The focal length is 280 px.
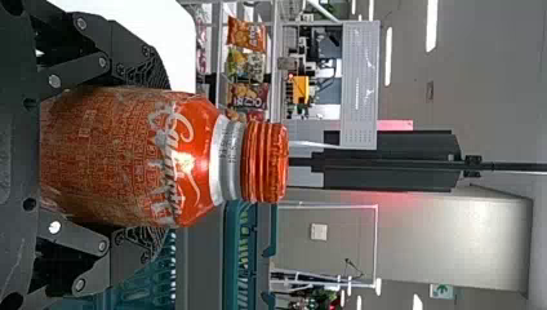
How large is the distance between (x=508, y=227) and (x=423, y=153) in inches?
49.49

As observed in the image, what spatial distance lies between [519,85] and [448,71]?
1.32 meters

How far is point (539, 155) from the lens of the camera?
2.02 metres

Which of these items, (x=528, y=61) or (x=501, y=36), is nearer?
(x=528, y=61)

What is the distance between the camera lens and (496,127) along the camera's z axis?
2533 mm

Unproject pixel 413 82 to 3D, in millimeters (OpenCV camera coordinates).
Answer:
(2360, -1213, 4691)

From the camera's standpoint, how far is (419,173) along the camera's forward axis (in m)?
1.50

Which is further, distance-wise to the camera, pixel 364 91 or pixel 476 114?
pixel 476 114

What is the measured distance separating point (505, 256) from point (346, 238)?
1.16 m

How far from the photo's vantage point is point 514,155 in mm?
2270

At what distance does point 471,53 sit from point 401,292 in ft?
12.39

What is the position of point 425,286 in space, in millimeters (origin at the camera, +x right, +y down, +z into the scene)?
(2097, 1830, 3833)

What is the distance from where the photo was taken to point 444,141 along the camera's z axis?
150.5 cm

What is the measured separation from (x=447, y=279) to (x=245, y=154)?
8.544 feet

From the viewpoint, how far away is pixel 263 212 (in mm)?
553

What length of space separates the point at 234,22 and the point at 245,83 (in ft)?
1.05

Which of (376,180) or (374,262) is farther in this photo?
(374,262)

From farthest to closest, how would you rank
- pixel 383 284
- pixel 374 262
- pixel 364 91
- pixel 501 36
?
pixel 383 284
pixel 501 36
pixel 374 262
pixel 364 91

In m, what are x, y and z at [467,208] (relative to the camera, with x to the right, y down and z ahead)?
(1.473, 0.415, 2.102)

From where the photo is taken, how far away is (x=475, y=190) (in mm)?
2386

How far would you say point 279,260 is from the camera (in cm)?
234.1

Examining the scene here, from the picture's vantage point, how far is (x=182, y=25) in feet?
2.15

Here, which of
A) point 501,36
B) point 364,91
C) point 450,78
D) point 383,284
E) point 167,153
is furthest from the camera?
point 383,284
